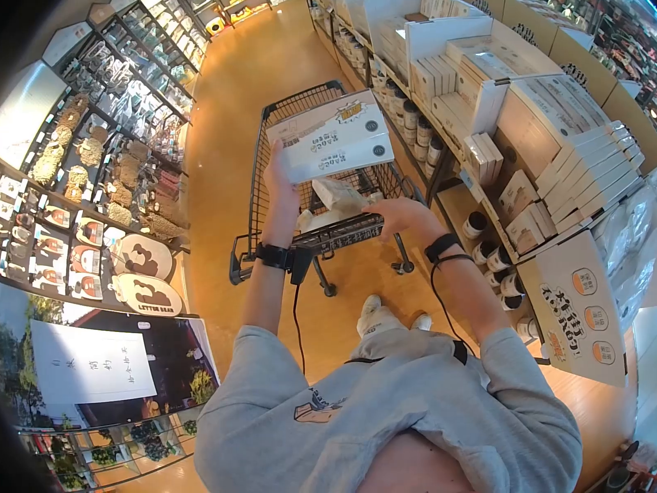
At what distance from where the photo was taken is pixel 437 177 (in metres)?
1.073

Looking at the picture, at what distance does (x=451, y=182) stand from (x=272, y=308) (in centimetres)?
111.3

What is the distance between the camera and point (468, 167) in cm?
75.7

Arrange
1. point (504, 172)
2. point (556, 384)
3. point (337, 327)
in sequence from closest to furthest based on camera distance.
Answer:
point (504, 172), point (556, 384), point (337, 327)

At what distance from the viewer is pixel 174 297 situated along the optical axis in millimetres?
1723

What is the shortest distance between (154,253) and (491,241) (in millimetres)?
2335

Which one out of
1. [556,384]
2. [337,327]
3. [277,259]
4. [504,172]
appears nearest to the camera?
[277,259]

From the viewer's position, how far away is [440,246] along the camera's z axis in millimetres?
421

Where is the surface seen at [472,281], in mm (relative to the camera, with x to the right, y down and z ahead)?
(237, 58, 369)

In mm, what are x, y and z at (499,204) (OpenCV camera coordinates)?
(591, -151, 728)

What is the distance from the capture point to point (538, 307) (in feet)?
1.896

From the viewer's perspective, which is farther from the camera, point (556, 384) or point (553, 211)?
point (556, 384)

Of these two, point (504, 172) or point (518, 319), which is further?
point (518, 319)

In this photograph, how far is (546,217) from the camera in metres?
0.496

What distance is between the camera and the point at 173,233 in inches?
73.71

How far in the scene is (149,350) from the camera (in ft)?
4.503

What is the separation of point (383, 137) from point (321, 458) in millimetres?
474

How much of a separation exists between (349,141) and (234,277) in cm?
42.0

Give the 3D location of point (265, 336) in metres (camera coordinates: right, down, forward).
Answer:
(-0.105, 0.145, 0.385)

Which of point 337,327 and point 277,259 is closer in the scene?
point 277,259

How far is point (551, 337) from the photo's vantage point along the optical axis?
1.709ft

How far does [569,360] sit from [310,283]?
4.904 feet

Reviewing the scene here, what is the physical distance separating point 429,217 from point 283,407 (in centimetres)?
39.5
